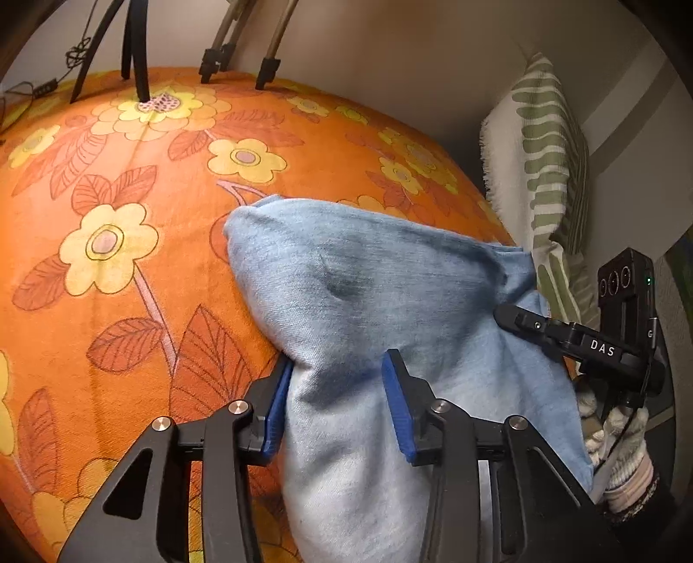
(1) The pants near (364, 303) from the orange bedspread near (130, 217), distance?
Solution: 145 mm.
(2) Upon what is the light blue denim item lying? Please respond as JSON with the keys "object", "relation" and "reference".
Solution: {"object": "light blue denim item", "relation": "on", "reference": "orange flowered fabric"}
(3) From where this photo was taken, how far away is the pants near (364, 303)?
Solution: 118 mm.
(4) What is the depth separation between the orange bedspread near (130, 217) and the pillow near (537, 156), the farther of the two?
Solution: 297 mm.
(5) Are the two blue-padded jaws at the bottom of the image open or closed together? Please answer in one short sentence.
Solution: The two blue-padded jaws are open.
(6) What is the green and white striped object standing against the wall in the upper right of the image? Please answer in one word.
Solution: Cushion
